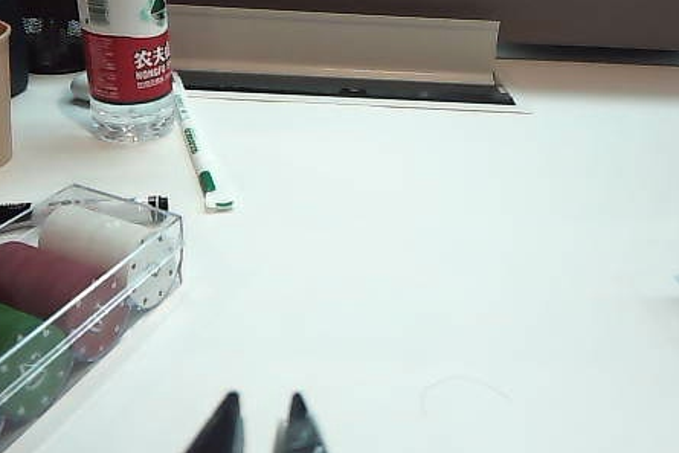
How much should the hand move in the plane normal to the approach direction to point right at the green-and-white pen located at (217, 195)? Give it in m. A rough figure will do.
left by 0.07, down by 0.18

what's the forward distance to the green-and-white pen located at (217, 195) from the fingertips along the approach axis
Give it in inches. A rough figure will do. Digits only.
13

